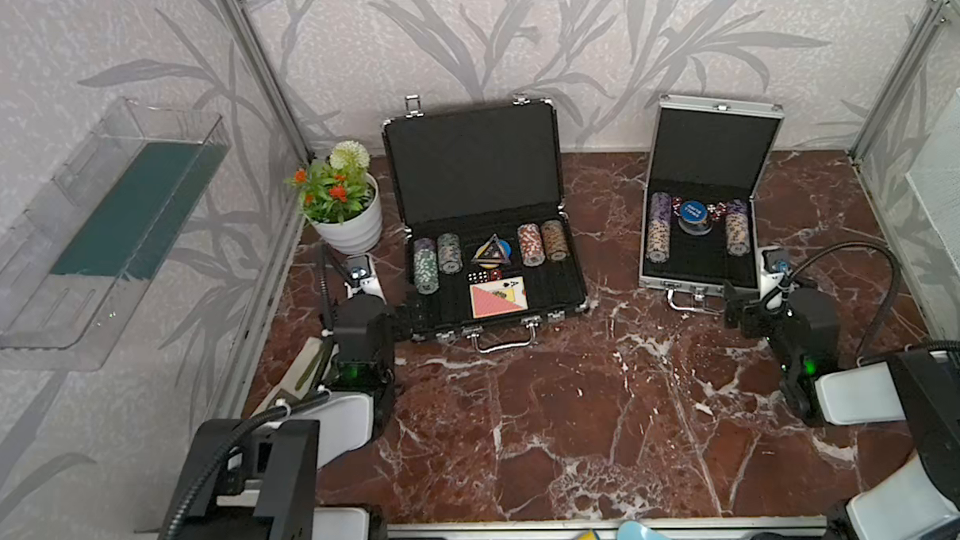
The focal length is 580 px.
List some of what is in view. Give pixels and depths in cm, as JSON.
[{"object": "silver aluminium poker case", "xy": [709, 160], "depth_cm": 102.3}, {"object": "potted plant red flowers", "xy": [342, 200], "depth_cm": 96.5}]
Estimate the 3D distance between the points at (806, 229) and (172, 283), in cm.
107.1
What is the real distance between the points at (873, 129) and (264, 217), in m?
1.23
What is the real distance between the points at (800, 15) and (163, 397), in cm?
119.3
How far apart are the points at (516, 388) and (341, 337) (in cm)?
32.2
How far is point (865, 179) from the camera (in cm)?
124.3
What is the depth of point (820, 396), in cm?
69.0
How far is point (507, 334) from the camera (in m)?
0.97
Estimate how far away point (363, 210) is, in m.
0.99
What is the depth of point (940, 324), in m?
1.03
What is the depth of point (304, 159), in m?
1.24
